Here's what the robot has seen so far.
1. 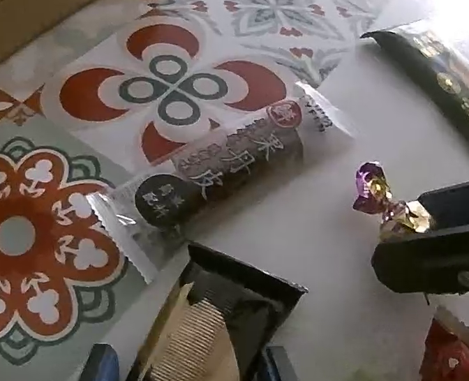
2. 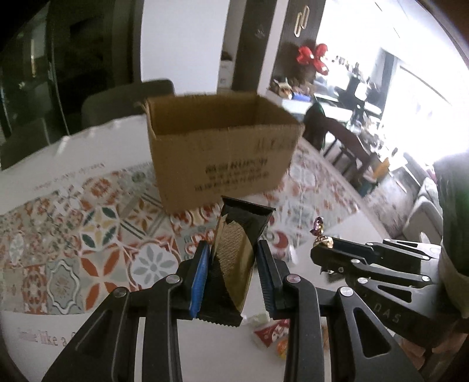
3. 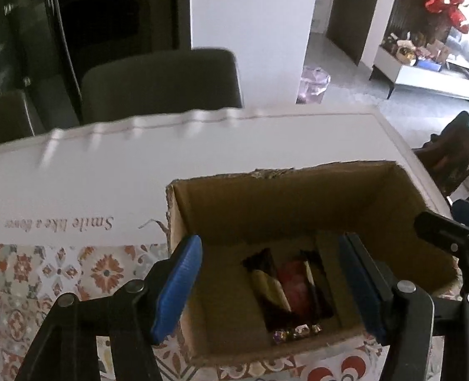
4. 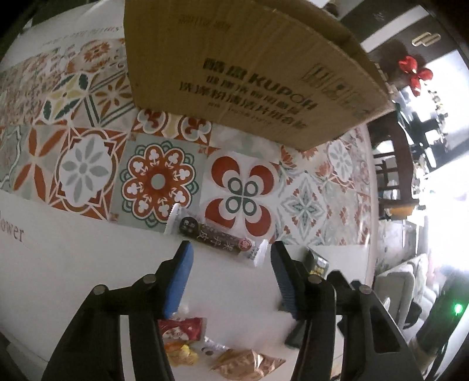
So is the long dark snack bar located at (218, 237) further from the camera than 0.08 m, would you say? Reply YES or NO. YES
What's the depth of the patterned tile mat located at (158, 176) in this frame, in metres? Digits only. 0.168
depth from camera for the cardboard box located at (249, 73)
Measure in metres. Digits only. 0.111
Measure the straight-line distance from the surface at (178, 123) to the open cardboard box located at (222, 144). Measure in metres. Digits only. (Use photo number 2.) 0.146
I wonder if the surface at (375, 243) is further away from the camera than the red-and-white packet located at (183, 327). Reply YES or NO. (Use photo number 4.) YES
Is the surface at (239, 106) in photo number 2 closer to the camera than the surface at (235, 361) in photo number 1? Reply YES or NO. NO
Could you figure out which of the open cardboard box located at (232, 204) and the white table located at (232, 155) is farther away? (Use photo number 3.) white table
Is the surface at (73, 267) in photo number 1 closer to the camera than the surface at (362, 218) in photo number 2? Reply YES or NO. YES
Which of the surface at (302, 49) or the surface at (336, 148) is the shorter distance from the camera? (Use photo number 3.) surface at (336, 148)
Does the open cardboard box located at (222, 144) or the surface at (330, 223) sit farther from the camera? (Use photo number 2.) surface at (330, 223)
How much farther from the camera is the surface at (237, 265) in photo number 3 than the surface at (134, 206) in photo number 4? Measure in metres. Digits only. 0.147
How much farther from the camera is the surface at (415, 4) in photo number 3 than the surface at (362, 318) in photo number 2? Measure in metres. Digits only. 1.344
